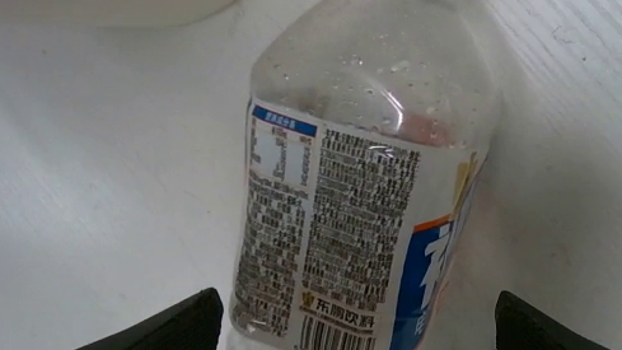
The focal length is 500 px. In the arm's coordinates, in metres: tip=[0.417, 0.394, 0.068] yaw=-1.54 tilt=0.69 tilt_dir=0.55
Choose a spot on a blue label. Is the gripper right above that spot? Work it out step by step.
Blue label: at (280, 120)
Spot straight below the gripper: (357, 301)
Gap right in the picture ≈ -0.013 m
Gap up in the picture ≈ 0.053 m
Picture right, in the arm's axes = (cos(yaw), sin(yaw)) = (cos(-1.54), sin(-1.54)) = (0.031, -1.000)
Picture up, in the arm's axes = (-sin(yaw), cos(yaw)) = (1.000, 0.031)
Move = gap right × picture right + gap up × picture up = -0.013 × (0.031, -1.000) + 0.053 × (1.000, 0.031) = (0.053, 0.015) m
New position = tip + move = (0.417, 0.394) + (0.053, 0.015) = (0.470, 0.409) m
Length of the move = √(0.053² + 0.015²) = 0.055 m
Lined up (within 0.02 m)? 0.055 ≥ 0.02, so no
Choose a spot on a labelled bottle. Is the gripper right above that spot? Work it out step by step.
Labelled bottle: at (375, 101)
Spot straight below the gripper: (357, 301)
Gap right in the picture ≈ 0.012 m
Gap up in the picture ≈ 0.059 m
Picture right, in the arm's axes = (cos(yaw), sin(yaw)) = (cos(-1.54), sin(-1.54)) = (0.031, -1.000)
Picture up, in the arm's axes = (-sin(yaw), cos(yaw)) = (1.000, 0.031)
Move = gap right × picture right + gap up × picture up = 0.012 × (0.031, -1.000) + 0.059 × (1.000, 0.031) = (0.059, -0.010) m
New position = tip + move = (0.417, 0.394) + (0.059, -0.010) = (0.476, 0.384) m
Length of the move = √(0.059² + (-0.010)²) = 0.060 m
Lined up (within 0.02 m)? 0.060 ≥ 0.02, so no
